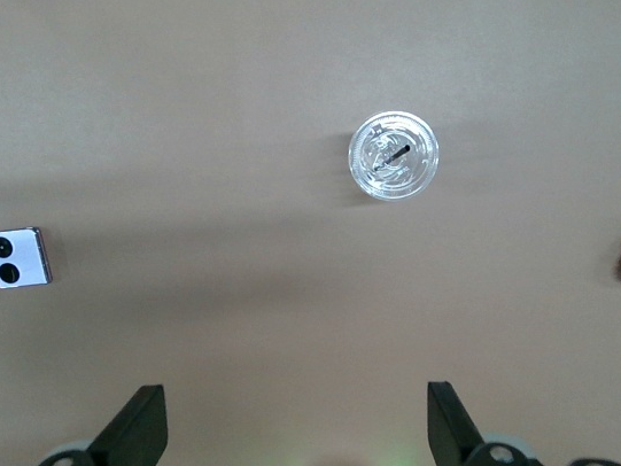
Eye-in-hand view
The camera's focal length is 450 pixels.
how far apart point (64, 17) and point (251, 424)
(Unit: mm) Around 654 mm.
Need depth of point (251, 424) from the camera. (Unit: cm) About 71.6 cm.
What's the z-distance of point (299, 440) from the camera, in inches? Point (299, 440) sits about 28.2 in away.
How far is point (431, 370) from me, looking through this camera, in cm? The depth is 67.6 cm.
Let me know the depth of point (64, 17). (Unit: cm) Maybe 60.7 cm.
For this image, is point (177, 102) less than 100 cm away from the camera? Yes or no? Yes.
